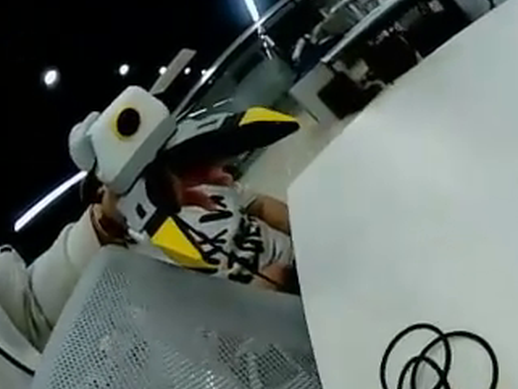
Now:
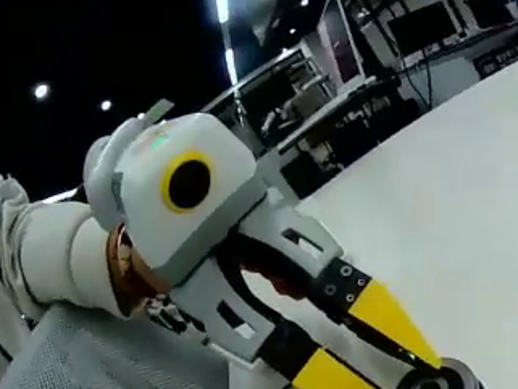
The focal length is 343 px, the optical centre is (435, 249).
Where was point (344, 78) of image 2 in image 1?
out of view
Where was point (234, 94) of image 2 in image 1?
[258, 30]
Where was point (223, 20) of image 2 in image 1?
out of view
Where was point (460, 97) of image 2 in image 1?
out of view
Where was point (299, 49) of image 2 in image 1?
out of view
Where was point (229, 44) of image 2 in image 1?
out of view
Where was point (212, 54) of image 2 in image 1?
out of view
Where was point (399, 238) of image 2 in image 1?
out of view
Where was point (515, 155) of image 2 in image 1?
out of view
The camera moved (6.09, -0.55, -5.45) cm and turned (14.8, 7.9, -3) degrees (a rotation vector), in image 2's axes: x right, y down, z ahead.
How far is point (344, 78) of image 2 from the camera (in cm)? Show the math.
In image 1: out of view, so can't triangulate
Depth by eye: about 79.2 cm
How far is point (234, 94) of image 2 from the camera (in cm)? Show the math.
In image 1: (258, 30)
Lens distortion: too large to triangulate
Depth by eye: about 440.7 cm
